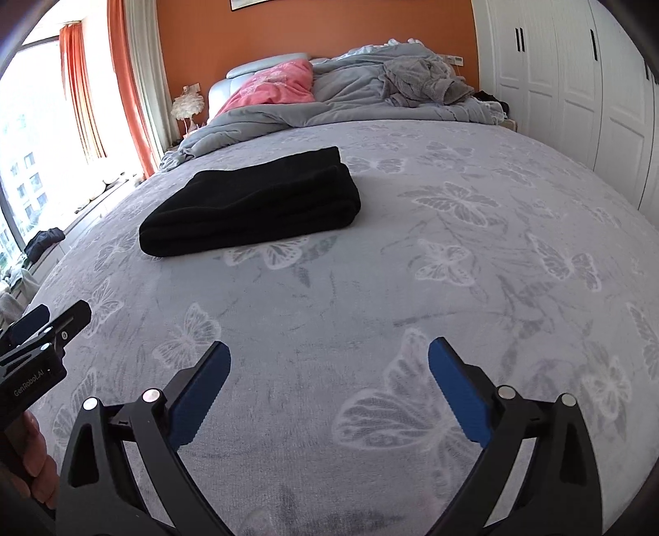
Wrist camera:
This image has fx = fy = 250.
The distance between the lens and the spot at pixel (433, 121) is 0.923 m.
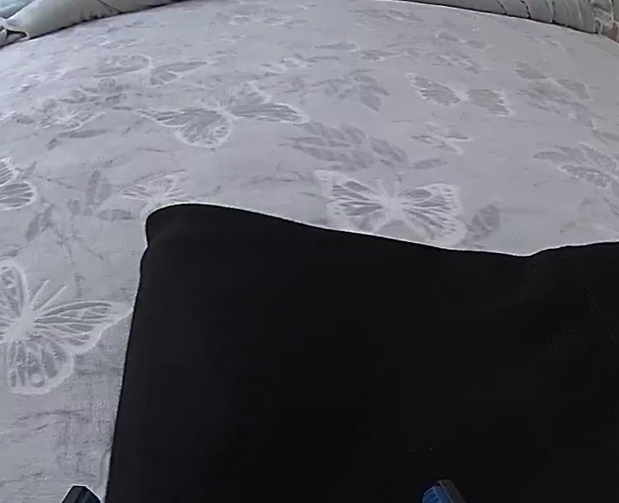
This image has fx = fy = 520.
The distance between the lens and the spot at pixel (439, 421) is 0.185 m.
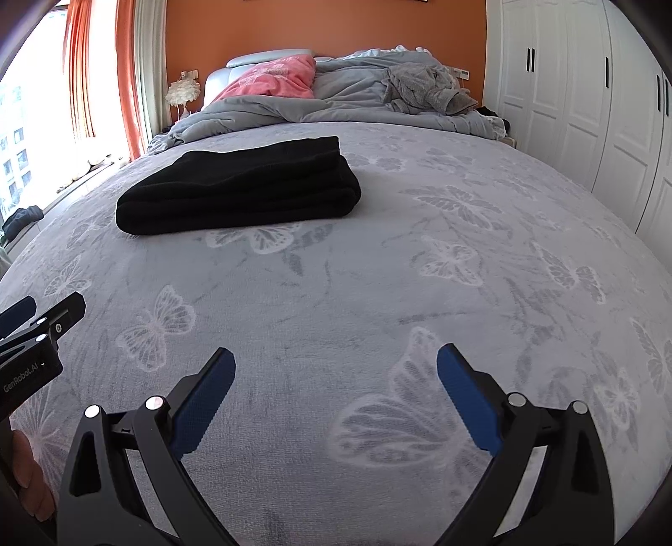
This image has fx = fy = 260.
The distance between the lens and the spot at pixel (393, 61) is 1.221 m.
